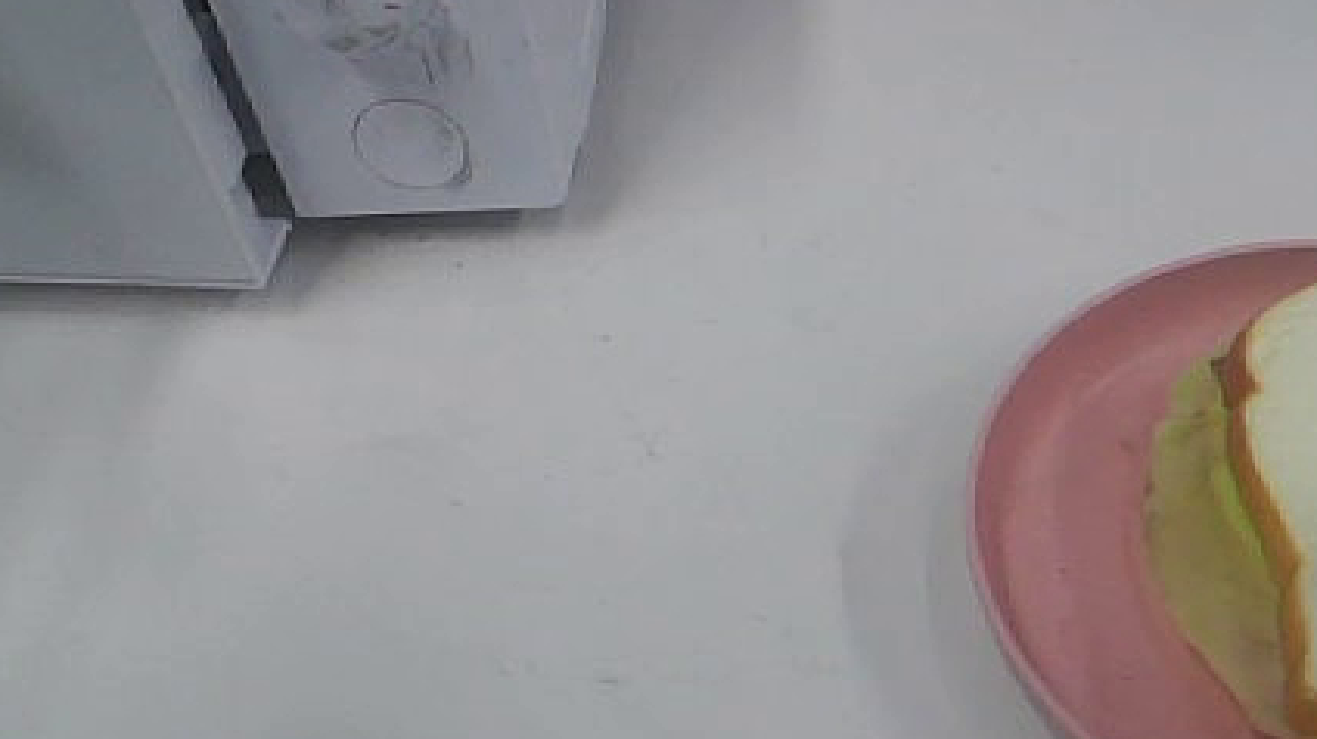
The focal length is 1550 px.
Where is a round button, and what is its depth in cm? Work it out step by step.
Position in the image: (405, 141)
Edge pixels: (355, 144), (467, 144)
Span in the image = 467 - 355 = 112 px
Actual span ≈ 3.6 cm
Depth = focal length * actual span / span in the image = 1550 * 3.6 / 112 = 49.8 cm
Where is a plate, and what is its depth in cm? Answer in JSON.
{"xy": [1088, 638], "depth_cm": 41.2}
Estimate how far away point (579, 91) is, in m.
0.54
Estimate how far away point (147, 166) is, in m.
0.50
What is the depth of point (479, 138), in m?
0.50
